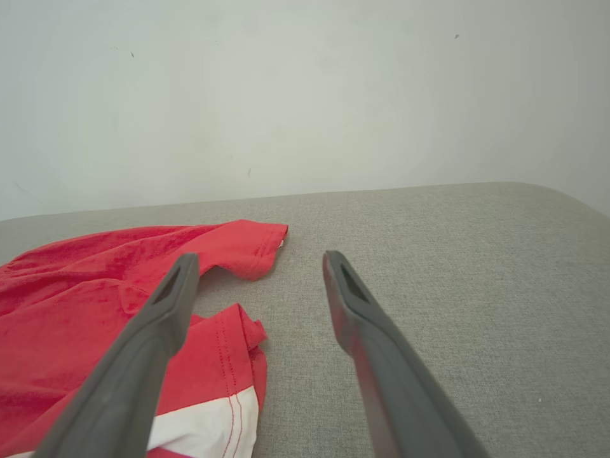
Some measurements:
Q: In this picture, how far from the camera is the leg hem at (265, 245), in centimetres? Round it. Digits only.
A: 31
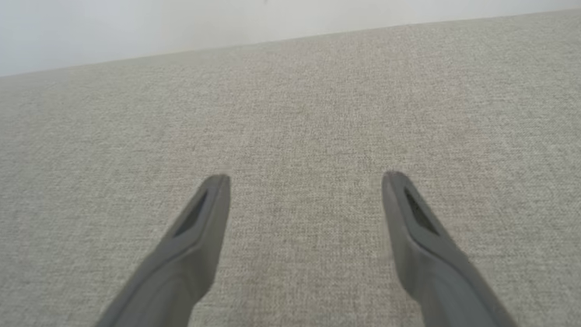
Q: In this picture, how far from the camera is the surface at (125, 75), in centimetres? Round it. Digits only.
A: 32
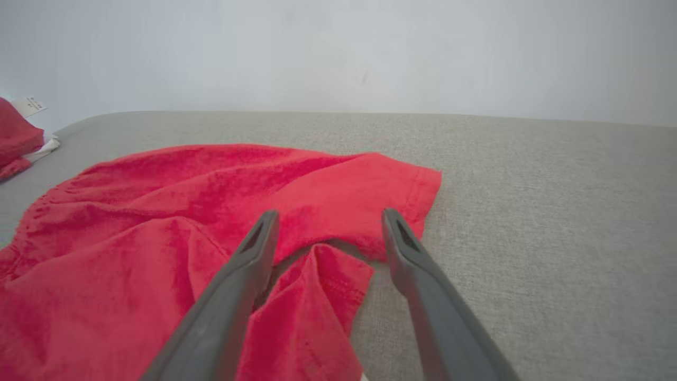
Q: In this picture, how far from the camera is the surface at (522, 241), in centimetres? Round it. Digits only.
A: 17
